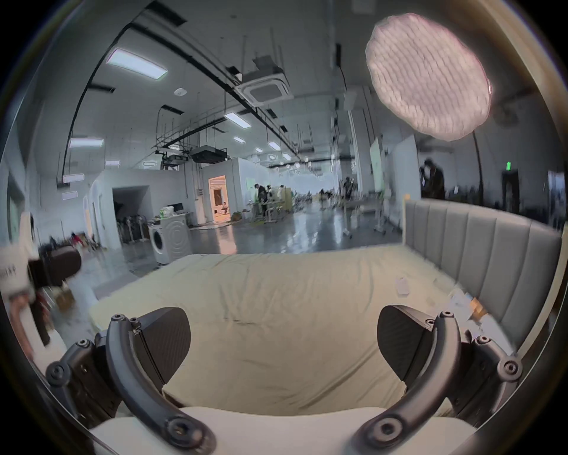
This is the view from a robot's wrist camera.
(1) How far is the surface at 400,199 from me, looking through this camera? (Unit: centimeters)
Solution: around 300.6cm
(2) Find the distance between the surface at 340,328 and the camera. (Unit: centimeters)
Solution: around 47.1cm
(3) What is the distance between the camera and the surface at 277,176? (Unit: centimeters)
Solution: around 767.0cm
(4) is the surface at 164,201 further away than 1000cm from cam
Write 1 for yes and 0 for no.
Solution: 0
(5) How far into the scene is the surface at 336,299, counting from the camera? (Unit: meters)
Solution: around 0.631m
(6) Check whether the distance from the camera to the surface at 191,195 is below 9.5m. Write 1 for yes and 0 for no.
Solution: 1
